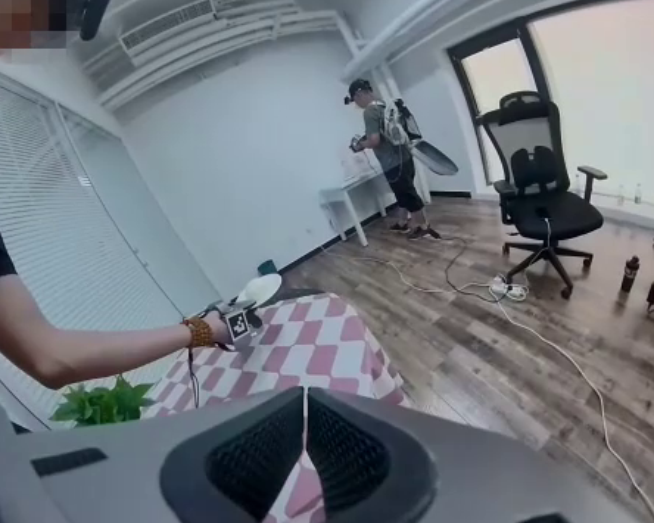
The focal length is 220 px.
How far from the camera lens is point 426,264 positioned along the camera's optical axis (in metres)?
1.820

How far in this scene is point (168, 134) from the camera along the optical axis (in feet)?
6.476

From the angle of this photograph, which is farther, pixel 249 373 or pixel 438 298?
pixel 438 298

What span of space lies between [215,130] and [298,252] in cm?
178.4

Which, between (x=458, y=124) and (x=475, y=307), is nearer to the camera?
(x=475, y=307)

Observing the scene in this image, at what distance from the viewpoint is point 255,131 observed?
235.5cm

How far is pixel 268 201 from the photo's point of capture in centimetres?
258.8

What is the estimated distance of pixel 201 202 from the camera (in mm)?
2267

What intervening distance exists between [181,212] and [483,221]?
10.513ft

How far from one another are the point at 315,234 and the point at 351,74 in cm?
222.9

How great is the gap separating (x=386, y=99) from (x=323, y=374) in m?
3.319

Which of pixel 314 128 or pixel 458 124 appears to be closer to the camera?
pixel 458 124

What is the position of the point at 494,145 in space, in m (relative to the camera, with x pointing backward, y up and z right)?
(-1.189, 0.759, 1.079)

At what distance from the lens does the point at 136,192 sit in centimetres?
156.1

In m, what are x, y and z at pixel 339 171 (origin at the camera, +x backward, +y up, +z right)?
(-2.870, 1.190, 0.173)

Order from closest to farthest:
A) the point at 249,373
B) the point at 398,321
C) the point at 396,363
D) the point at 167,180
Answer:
the point at 249,373
the point at 396,363
the point at 398,321
the point at 167,180

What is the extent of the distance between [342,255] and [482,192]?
1922 millimetres

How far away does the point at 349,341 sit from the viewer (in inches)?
19.26

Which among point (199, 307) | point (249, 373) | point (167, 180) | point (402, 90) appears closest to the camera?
point (249, 373)

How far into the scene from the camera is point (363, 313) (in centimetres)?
161.8

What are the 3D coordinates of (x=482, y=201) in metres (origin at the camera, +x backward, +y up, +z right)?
(-2.407, 0.750, 1.880)

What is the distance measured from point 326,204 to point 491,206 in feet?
6.445

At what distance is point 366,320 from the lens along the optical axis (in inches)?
60.65
